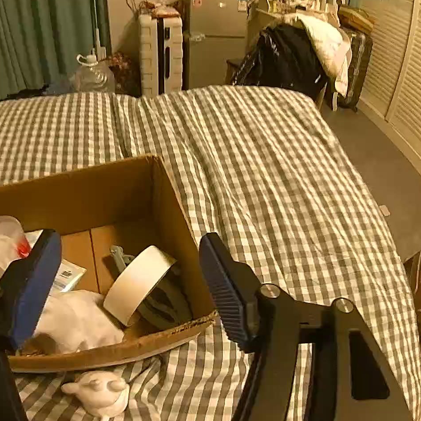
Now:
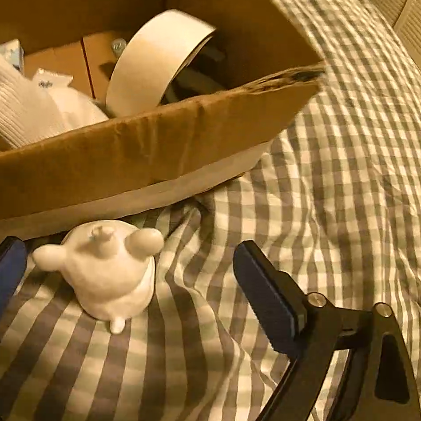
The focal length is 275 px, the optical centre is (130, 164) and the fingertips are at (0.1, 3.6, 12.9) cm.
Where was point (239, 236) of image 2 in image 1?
[182, 378]
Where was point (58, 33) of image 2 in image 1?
[72, 226]
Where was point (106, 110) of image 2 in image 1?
[104, 309]
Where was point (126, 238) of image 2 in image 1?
[108, 383]
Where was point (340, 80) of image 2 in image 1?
[290, 250]
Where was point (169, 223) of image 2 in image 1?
[142, 366]
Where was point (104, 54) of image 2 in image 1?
[105, 249]
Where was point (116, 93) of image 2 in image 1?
[110, 304]
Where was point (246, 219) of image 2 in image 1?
[188, 367]
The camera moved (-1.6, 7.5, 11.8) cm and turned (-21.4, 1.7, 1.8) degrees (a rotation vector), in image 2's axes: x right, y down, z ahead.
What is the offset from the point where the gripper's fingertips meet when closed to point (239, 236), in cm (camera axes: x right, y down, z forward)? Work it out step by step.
Same point in image 1: (182, 378)
Lens distortion: too large to triangulate
Depth by eye ≈ 15.2 cm
Right of the camera ≈ 6.5 cm
Down from the camera ≈ 4.3 cm
Offset = (right, down, depth) − fingertips = (6.5, 4.3, 15.2) − (0.1, 3.6, 12.9) = (6.4, 0.7, 2.3) cm
Would the fingertips close on that exact spot? no
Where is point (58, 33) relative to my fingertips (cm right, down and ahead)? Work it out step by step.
Same point in image 1: (72, 226)
Lens distortion: too large to triangulate
Depth by eye ≈ 23.4 cm
Right of the camera ≈ -6.9 cm
Down from the camera ≈ -12.4 cm
Offset = (right, down, depth) − fingertips = (-6.9, -12.4, 23.4) − (0.1, 3.6, 12.9) = (-7.0, -16.0, 10.5) cm
Would the fingertips close on that exact spot? no
